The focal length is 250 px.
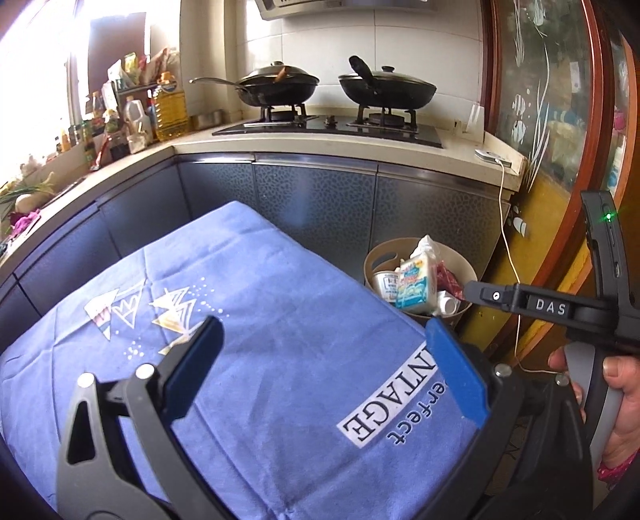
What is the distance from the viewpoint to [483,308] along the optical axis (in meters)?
0.61

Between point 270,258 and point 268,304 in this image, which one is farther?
point 270,258

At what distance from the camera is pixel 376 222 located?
66.9cm

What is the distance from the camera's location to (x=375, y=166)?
585 millimetres

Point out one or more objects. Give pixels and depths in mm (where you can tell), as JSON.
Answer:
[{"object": "blue tablecloth", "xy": [256, 320], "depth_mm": 284}, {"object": "wooden-framed glass door", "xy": [560, 120]}]

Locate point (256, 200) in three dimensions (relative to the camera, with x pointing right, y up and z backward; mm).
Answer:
(-220, 174, -775)

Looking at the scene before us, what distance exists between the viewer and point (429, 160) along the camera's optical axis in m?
0.50

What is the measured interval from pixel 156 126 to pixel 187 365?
1.21m

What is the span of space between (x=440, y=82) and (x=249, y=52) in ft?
3.08

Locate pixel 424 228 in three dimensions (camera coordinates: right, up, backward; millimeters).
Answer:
(271, 66, -625)

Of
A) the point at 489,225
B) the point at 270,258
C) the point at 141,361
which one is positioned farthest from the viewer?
the point at 489,225

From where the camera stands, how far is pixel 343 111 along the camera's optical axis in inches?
38.62

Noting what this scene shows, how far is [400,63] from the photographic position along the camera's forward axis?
769 millimetres

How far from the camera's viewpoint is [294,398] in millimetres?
221

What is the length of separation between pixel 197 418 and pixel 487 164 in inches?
27.50

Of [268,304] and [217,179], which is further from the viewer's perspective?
[217,179]

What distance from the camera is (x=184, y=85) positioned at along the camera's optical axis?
34.43 inches
